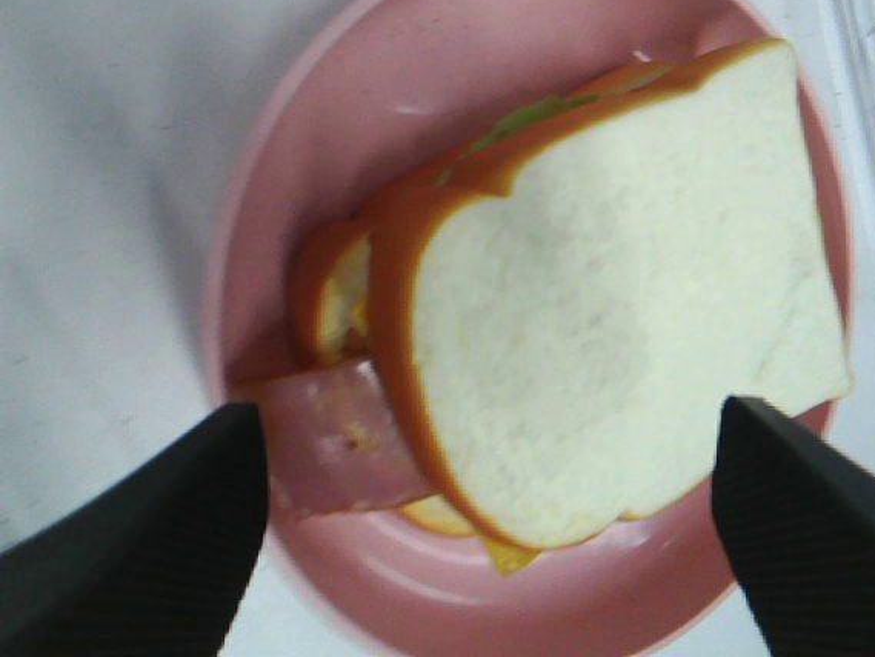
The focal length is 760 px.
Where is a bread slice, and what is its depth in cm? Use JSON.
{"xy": [612, 271], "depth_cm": 17.9}
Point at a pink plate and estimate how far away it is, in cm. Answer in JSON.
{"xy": [503, 19], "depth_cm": 20.8}
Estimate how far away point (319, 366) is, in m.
0.177
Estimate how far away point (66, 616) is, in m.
0.066
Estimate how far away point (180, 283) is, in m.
0.186
